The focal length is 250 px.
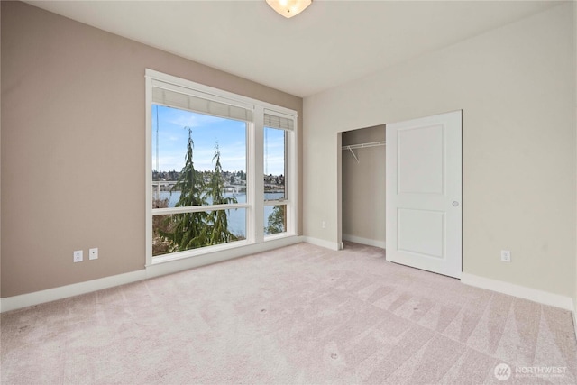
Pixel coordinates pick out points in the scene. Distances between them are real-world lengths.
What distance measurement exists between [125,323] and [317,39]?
3.37m

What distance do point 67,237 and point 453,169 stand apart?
4290 millimetres

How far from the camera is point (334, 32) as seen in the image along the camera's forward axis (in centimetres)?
272

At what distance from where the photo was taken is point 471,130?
2.85 metres

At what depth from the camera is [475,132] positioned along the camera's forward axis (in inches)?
111

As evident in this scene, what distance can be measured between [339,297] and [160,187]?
8.48 ft

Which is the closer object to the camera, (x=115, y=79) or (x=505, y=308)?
(x=505, y=308)

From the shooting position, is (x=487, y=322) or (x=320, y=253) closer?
(x=487, y=322)

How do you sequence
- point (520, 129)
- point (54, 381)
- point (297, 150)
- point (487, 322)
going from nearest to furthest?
point (54, 381)
point (487, 322)
point (520, 129)
point (297, 150)

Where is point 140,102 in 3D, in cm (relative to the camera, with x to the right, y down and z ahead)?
(-176, -107, 297)

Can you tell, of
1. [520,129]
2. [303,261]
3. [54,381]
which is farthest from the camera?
[303,261]

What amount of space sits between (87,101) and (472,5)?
3.91 meters

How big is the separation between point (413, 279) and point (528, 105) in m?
2.16

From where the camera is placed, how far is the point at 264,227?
4.37 meters

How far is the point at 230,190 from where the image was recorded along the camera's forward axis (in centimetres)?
401

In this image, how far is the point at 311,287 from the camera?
109 inches

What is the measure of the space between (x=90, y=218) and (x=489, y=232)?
14.1 feet

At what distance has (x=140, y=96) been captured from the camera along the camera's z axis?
2971 mm

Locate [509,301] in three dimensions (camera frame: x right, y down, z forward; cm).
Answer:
(216, 106, 244)

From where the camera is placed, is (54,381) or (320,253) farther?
(320,253)

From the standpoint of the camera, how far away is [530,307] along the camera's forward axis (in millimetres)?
2314

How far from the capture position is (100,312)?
2.24 m

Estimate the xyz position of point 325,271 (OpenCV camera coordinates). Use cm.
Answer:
(49, 103, 326)
